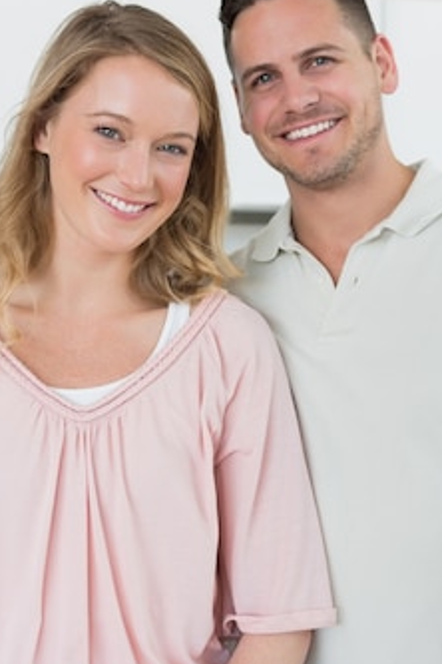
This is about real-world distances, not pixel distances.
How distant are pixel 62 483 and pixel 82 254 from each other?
314 mm

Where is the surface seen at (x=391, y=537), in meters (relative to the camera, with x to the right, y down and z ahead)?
(0.20, 0.24, 1.59)

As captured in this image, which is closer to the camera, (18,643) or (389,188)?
(18,643)

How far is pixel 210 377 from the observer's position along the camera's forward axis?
1492mm

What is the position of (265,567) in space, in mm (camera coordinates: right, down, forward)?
(48, 251, 1476)

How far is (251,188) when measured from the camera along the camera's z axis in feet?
9.98

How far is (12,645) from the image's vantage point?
1397mm

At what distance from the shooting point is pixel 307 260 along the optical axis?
1730 millimetres

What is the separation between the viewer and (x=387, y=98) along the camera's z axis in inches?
122

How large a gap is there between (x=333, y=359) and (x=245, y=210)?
1.46m

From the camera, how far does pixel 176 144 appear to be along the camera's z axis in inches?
62.0

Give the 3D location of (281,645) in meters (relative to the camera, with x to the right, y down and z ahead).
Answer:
(0.06, 0.33, 1.46)

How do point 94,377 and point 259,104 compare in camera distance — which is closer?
point 94,377

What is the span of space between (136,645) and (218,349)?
33cm

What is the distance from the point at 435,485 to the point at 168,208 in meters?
0.44

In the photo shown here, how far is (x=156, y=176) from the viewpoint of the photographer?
5.04 ft

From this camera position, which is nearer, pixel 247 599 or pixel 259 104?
pixel 247 599

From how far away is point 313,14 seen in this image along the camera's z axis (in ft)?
5.77

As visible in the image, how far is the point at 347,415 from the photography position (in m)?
1.61

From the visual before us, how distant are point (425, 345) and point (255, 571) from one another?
0.35 m

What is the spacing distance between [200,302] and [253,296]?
19 cm
